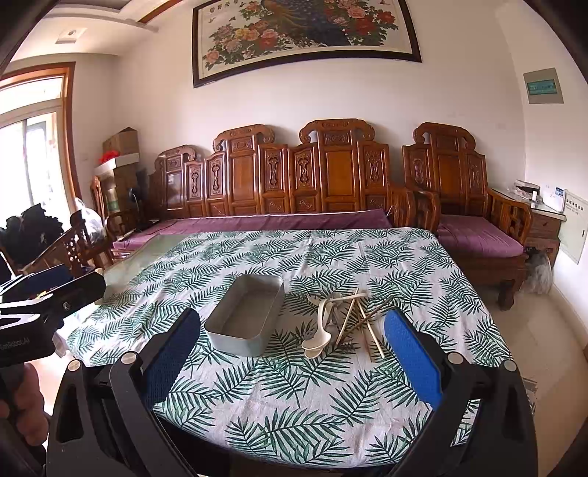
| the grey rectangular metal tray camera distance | 495 millimeters |
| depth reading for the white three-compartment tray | White three-compartment tray not visible |
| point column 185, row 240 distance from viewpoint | 984 millimeters |
